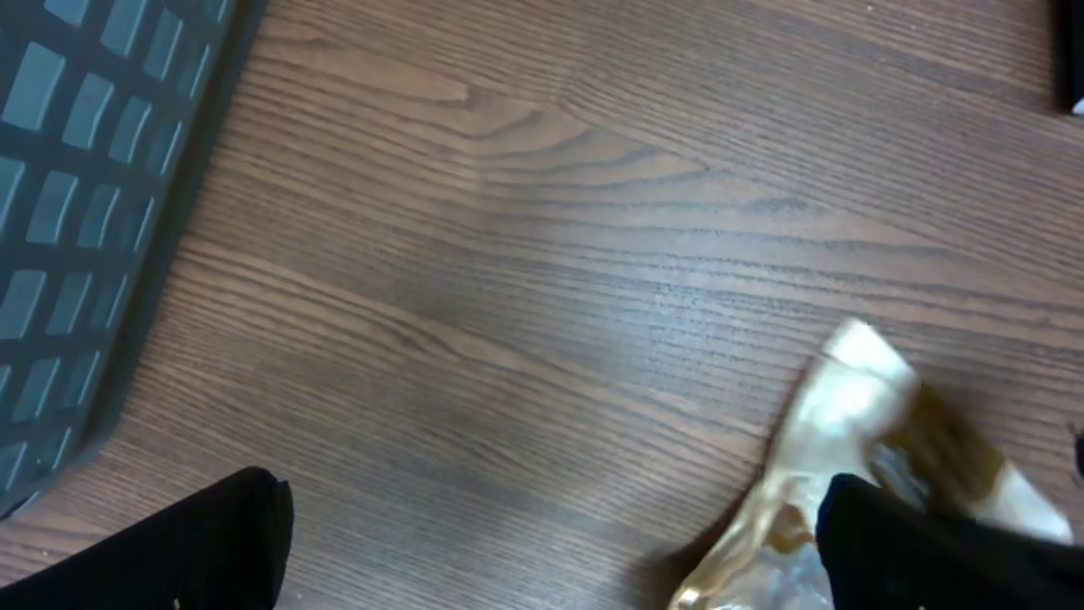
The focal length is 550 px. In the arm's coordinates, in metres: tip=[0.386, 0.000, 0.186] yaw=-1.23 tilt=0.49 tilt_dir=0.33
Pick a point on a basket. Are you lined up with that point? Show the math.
Basket: pixel (85, 170)
Going straight down, the gripper lands at: (540, 384)
Error right in the image ≈ -0.167 m
Error up in the image ≈ 0.086 m
Image right, in the arm's axes = (cos(yaw), sin(yaw)) = (cos(-1.23), sin(-1.23)) = (0.334, -0.942)
Image up, in the arm's axes = (-sin(yaw), cos(yaw)) = (0.942, 0.334)
Move = error right × image right + error up × image up = -0.167 × (0.334, -0.942) + 0.086 × (0.942, 0.334) = (0.025, 0.186) m
Goal = tip + move = (0.386, 0.000) + (0.025, 0.186) = (0.411, 0.186) m
Length of the move = √(0.025² + 0.186²) = 0.188 m
Lined up (within 0.02 m)? 0.188 ≥ 0.02, so no
